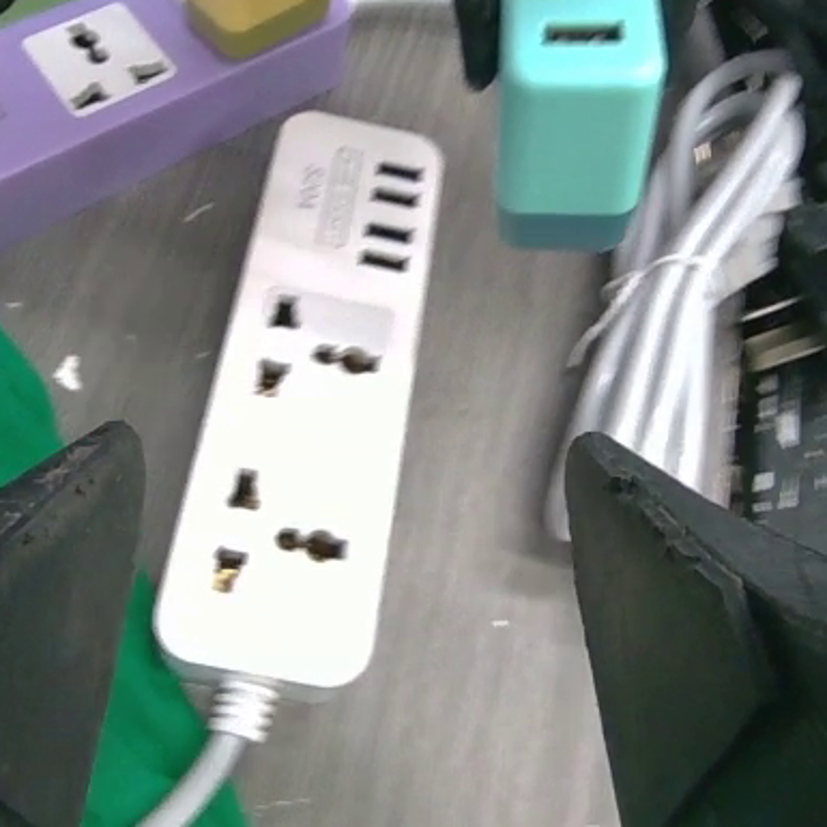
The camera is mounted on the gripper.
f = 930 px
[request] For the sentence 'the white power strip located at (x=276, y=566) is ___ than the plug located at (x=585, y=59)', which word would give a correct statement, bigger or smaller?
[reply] Bigger.
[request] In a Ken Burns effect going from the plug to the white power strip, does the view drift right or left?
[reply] Left.
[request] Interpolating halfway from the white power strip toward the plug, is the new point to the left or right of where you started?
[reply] Right.
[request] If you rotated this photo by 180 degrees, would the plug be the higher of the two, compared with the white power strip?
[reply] No.
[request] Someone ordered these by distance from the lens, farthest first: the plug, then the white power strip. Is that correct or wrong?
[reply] Wrong.
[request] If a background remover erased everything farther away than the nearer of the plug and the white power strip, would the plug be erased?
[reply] No.
